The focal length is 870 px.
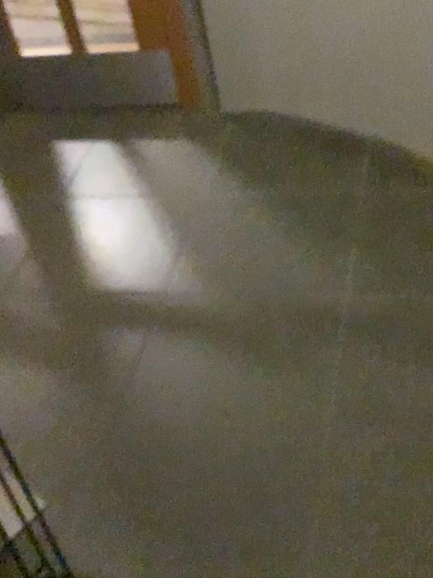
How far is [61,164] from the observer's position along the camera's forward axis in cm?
431

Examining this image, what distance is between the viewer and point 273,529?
2541 millimetres

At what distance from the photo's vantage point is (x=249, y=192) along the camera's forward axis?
12.6 feet

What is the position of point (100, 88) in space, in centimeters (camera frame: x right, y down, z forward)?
(-61, -107, 462)

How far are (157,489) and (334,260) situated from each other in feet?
3.89

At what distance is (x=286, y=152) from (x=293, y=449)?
1731 mm

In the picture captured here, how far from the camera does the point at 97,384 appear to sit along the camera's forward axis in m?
3.11

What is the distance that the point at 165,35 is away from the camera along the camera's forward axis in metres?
4.29

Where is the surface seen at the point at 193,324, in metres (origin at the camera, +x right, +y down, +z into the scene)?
(-0.08, 0.13, 3.25)

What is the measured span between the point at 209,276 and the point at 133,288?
307mm

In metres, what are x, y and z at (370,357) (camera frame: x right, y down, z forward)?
(0.53, 0.24, 2.97)

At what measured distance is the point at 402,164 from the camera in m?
3.80

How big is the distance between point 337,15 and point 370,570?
234cm

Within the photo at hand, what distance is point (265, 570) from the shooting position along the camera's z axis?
245 cm

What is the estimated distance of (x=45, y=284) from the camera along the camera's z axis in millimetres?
3601

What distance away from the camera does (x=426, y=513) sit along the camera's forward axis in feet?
8.13
